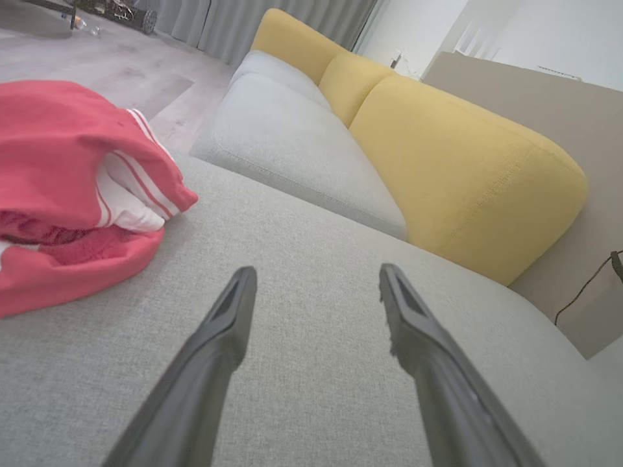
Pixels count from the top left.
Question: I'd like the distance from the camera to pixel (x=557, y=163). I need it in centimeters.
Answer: 71.5 centimeters.

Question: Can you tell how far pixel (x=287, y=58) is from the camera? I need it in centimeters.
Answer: I'd estimate 263.1 centimeters.

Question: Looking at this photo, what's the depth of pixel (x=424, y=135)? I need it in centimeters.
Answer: It's roughly 103.2 centimeters from the lens.

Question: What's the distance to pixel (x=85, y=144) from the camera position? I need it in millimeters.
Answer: I'd say 203 millimeters.

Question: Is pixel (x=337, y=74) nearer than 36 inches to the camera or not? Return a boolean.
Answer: False

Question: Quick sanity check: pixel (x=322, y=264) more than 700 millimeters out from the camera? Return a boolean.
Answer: False

